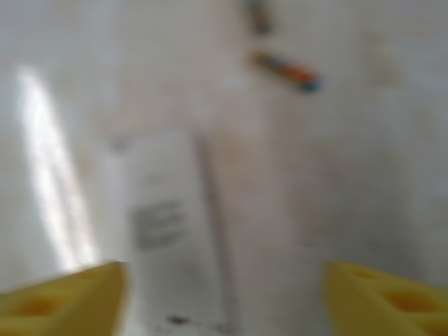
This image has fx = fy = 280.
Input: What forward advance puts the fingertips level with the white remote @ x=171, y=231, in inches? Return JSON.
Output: {"estimate_in": 1.6}
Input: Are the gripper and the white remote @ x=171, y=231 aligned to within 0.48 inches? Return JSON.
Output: {"estimate": false}
